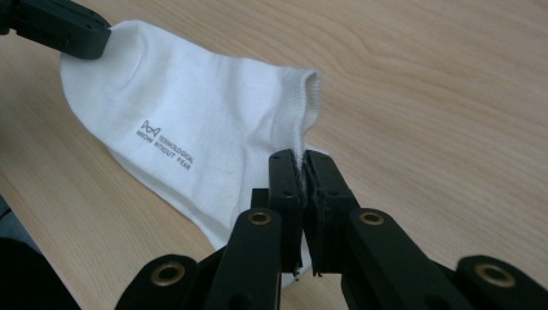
Let me know the depth of the sock seen at 213,123. Report lengths in inches. Digits only.
Answer:
5.9
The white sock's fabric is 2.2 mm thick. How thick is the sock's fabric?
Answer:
The sock's fabric is 2.2 mm thick.
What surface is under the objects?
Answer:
They are on a light wood-grain tabletop.
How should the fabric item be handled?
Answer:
Grip gently, avoid overstretching it
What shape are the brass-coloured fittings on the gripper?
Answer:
Round, like small rings
